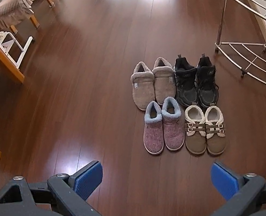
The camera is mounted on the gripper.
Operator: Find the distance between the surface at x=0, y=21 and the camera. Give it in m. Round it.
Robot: roughly 1.65 metres
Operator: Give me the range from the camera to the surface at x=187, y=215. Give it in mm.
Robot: roughly 795 millimetres
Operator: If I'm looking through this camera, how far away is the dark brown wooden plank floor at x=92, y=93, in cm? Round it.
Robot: roughly 122 centimetres
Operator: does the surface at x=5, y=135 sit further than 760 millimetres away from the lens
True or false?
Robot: true
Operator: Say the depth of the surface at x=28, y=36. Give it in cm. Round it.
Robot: roughly 175 centimetres
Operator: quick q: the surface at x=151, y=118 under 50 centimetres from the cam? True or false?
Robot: false
